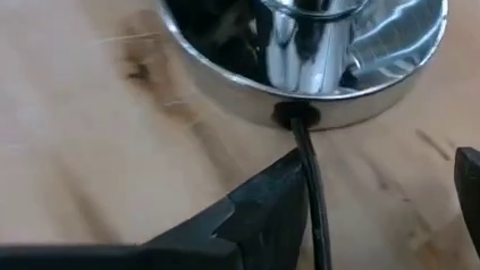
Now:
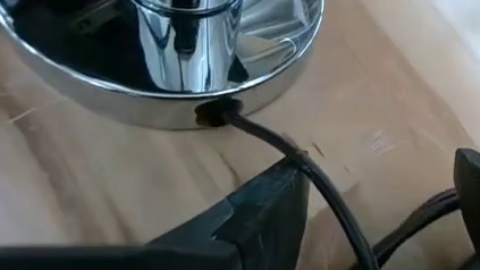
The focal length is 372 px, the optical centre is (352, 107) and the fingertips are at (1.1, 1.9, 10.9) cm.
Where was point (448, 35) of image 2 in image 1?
out of view
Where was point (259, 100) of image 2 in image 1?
[377, 105]
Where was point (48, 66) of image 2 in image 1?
[204, 67]
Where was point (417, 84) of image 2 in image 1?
out of view
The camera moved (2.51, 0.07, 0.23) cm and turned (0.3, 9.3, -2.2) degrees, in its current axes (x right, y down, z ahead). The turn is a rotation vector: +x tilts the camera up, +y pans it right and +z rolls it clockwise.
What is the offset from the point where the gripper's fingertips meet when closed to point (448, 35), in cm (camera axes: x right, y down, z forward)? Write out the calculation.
Same point in image 1: out of view, so can't triangulate
Estimated depth ≈ 17.9 cm
Right of the camera = (x - centre x) · depth / focal length = (448 - 352) · 17.9 / 372 = 4.6 cm
Down from the camera = (y - centre y) · depth / focal length = (35 - 107) · 17.9 / 372 = -3.5 cm
Offset = (right, down, depth) - fingertips = (4.6, -3.5, 17.9) - (1.1, 1.9, 10.9) = (3.5, -5.4, 7.0) cm
If I closed now, would that point be between the fingertips? no
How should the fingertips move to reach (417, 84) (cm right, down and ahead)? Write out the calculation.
Same point in image 1: out of view, so can't triangulate
Estimated depth ≈ 15.8 cm
Right of the camera = (x - centre x) · depth / focal length = (417 - 352) · 15.8 / 372 = 2.8 cm
Down from the camera = (y - centre y) · depth / focal length = (84 - 107) · 15.8 / 372 = -1.0 cm
Offset = (right, down, depth) - fingertips = (2.8, -1.0, 15.8) - (1.1, 1.9, 10.9) = (1.7, -2.9, 4.9) cm
If I closed now, would that point be between the fingertips? no
